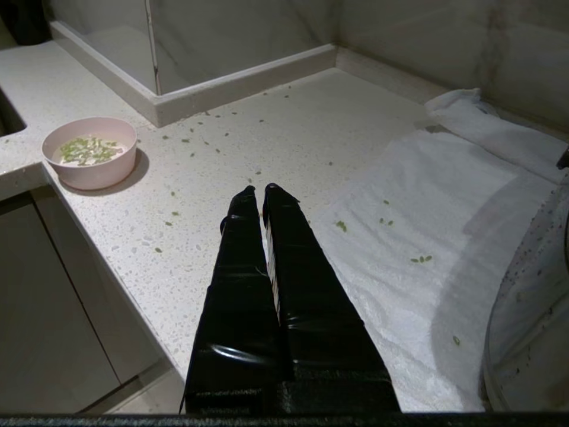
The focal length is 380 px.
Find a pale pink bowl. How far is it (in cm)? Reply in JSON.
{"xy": [93, 177], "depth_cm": 46.4}
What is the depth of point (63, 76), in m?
0.731
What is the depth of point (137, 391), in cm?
110.5
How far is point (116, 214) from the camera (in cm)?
46.0
